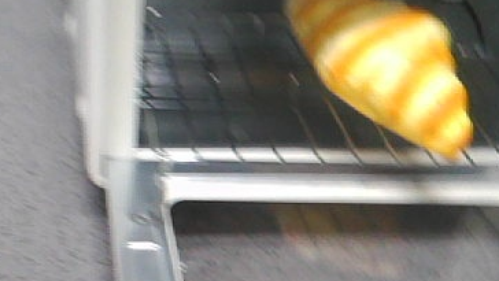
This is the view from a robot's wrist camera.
Q1. How far should the jaws open to grab the bread at (x=377, y=50)? Measure in centimetres. Round it.
A1. 7 cm.

